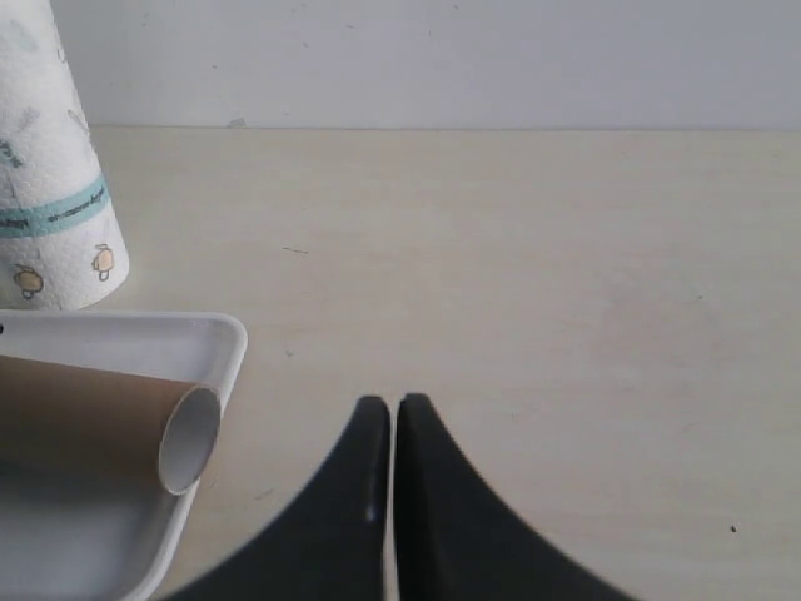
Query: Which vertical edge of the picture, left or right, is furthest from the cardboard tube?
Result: right
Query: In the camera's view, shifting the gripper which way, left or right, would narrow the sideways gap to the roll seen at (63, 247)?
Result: left
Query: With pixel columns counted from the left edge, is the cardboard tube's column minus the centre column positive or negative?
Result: negative
